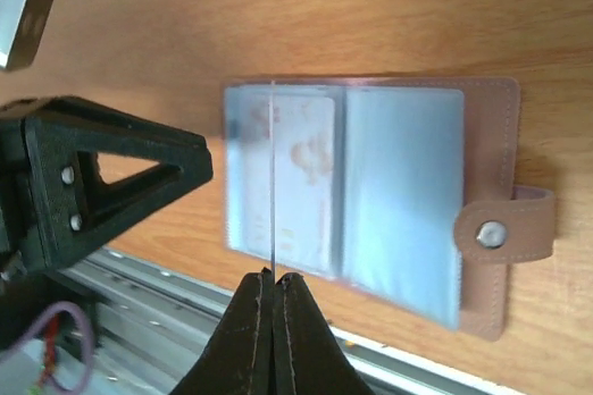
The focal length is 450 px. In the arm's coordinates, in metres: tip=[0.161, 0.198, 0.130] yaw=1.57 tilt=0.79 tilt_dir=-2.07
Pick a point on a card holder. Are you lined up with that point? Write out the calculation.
Card holder: at (503, 226)
Spot straight below the gripper: (445, 207)
Gap right in the picture ≈ 0.022 m
Gap up in the picture ≈ -0.001 m
Picture right, in the arm's axes = (cos(yaw), sin(yaw)) = (cos(1.57), sin(1.57)) = (0.001, 1.000)
Picture up, in the arm's axes = (-sin(yaw), cos(yaw)) = (-1.000, 0.001)
Move = gap right × picture right + gap up × picture up = 0.022 × (0.001, 1.000) + (-0.001) × (-1.000, 0.001) = (0.001, 0.022) m
Goal = tip + move = (0.161, 0.198) + (0.001, 0.022) = (0.162, 0.220) m
Distance to move = √(0.001² + 0.022²) = 0.022 m
Lined up (within 0.02 m)? 0.022 ≥ 0.02, so no
